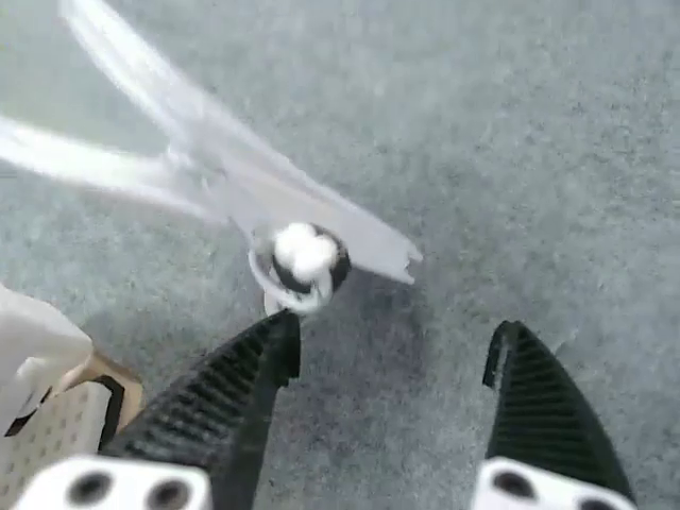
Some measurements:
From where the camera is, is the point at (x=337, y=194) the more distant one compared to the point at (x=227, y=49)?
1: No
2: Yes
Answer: 1
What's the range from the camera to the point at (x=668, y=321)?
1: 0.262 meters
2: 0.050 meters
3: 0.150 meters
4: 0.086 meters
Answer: 1
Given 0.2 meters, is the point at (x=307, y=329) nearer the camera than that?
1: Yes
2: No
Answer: 2
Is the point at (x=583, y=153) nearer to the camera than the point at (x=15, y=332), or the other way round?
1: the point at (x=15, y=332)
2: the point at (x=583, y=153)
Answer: 1
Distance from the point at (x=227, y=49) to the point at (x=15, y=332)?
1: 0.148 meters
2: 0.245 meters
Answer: 2
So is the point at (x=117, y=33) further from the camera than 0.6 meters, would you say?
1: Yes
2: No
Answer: 2
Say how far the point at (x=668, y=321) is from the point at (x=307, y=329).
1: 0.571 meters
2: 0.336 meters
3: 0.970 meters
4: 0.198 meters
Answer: 4
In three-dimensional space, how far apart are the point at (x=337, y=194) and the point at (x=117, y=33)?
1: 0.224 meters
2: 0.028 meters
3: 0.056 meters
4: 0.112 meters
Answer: 1
